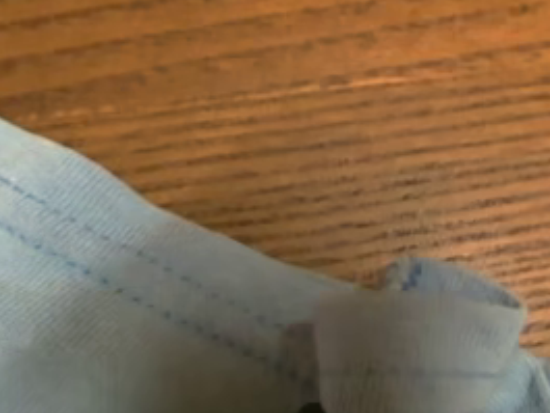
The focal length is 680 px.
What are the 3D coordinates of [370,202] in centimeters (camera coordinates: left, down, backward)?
(-1.7, -0.1, -11.4)

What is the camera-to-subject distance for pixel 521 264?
0.360 feet

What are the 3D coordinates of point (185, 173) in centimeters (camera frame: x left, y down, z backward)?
(1.4, -0.6, -11.7)

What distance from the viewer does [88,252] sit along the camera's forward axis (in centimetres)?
11.1

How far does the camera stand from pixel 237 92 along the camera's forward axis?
121 millimetres

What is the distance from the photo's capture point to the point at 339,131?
4.63 inches

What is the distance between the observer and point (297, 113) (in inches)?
4.69

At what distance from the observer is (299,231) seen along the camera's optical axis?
0.372ft

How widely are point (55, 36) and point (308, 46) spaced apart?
4.4 centimetres

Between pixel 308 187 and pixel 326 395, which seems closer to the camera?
pixel 326 395

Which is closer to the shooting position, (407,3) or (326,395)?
(326,395)

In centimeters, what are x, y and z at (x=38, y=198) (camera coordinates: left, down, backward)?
(3.6, -0.1, -11.3)

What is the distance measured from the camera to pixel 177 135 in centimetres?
11.9

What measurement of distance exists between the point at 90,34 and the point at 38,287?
45 millimetres

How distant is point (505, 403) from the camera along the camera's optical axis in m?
0.102

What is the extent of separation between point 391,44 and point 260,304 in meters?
0.053

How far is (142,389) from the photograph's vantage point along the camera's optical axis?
107 millimetres

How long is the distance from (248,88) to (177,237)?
0.030 meters

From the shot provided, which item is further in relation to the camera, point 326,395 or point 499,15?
point 499,15
